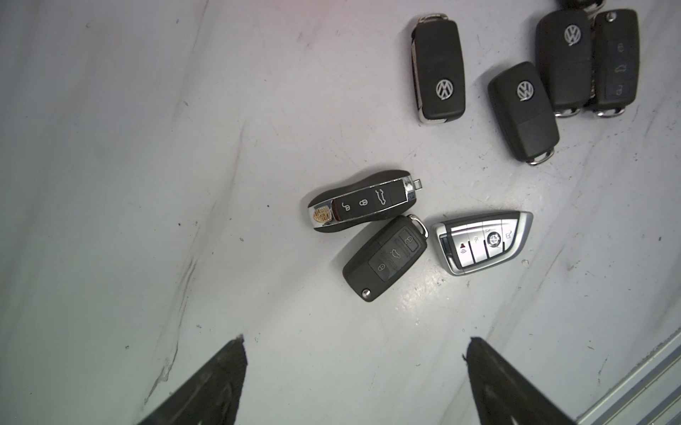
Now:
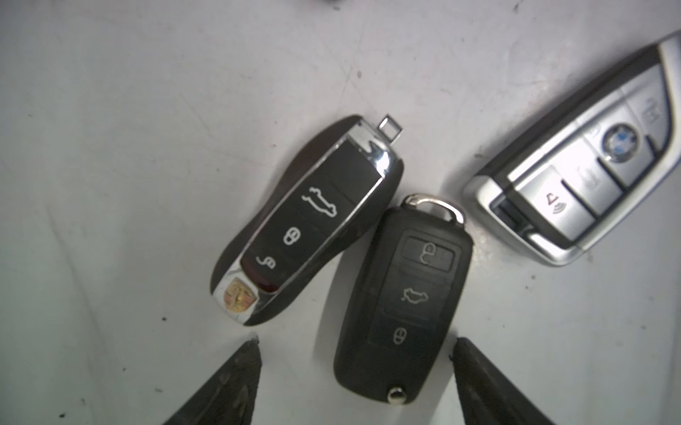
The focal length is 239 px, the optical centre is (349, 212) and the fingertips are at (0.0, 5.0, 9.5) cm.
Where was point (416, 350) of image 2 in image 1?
[384, 278]
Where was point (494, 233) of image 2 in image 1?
[436, 250]
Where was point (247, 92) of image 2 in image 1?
[367, 132]
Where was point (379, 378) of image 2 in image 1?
[362, 282]
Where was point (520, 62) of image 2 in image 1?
[476, 189]
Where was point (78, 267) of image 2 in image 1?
[241, 157]
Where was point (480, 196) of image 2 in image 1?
[437, 230]
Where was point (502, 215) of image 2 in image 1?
[442, 242]
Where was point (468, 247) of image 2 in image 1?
[424, 247]
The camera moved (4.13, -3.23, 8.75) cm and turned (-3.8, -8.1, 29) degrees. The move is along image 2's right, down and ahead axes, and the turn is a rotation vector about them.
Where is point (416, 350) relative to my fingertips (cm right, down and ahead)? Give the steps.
Match in image 1: (384, 278)
Lens distortion: small
Corrected for the turn = (384, 278) rotated by (3.8, 8.1, -29) degrees = (442, 230)
Disparity in y = 230 - 350 = -120 px
Pixels from centre = 230 - 212 = 18 px
Depth = (focal length × move down - pixels from centre × move ahead) / disparity = (239 × (-3.23) - 18 × 8.75) / (-120) = (-771.97 - 157.5) / (-120) = -929.47 / (-120) = 7.7 cm
Right of the camera ≈ 2.2 cm
Down from the camera ≈ 4.2 cm
Offset = (right, down, depth) - fingertips = (2.2, 4.2, 7.7) - (0.0, 5.0, 9.5) = (2.2, -0.8, -1.8) cm
Between the fingers? maybe
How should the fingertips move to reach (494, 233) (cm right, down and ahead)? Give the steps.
Match in image 1: (436, 250)
Lens distortion: small
Corrected for the turn = (436, 250) rotated by (3.8, 8.1, -29) degrees = (479, 178)
Disparity in y = 178 - 233 = -55 px
Pixels from centre = 178 - 212 = -34 px
Depth = (focal length × move down - pixels from centre × move ahead) / disparity = (239 × (-3.23) - (-34) × 8.75) / (-55) = (-771.97 - (-297.5)) / (-55) = -474.47 / (-55) = 8.6 cm
Right of the camera = (x - centre x) × depth / focal length = (494 - 349) × 8.6 / 239 = 5.2 cm
Down from the camera = (y - centre y) × depth / focal length = (233 - 212) × 8.6 / 239 = 0.8 cm
Offset = (right, down, depth) - fingertips = (5.2, 0.8, 8.6) - (0.0, 5.0, 9.5) = (5.2, -4.2, -0.9) cm
Between the fingers? no
